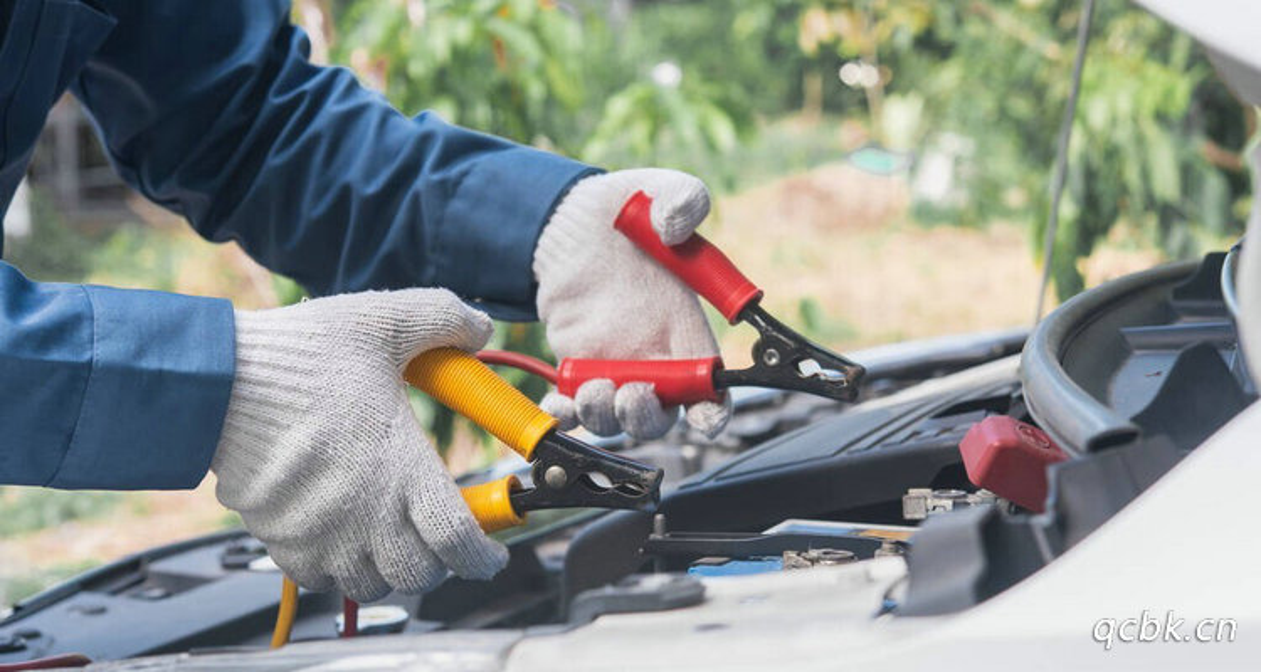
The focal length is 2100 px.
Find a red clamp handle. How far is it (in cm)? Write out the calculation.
Position in the image: (646, 372)
Edges: (557, 372), (712, 380)
Size in the image = sqrt((712 - 557)^2 + (380 - 372)^2) = 155 px
Physical size ≈ 8.1 cm
Distance from the camera = focal length * physical size / size in the image = 2100 * 8.1 / 155 = 109.7 cm
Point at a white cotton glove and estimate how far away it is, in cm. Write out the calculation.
Position in the image: (347, 444)
Edges: (320, 299), (377, 598)
Size in the image = sqrt((377 - 320)^2 + (598 - 299)^2) = 304 px
Physical size ≈ 13.4 cm
Distance from the camera = focal length * physical size / size in the image = 2100 * 13.4 / 304 = 92.6 cm
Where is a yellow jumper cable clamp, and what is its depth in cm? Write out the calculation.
Position in the image: (523, 435)
Edges: (284, 580), (658, 469)
Size in the image = sqrt((658 - 284)^2 + (580 - 469)^2) = 390 px
Physical size ≈ 17.6 cm
Distance from the camera = focal length * physical size / size in the image = 2100 * 17.6 / 390 = 94.8 cm
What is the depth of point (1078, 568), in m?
0.745
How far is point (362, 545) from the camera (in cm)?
92.9
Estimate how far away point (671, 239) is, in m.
1.094
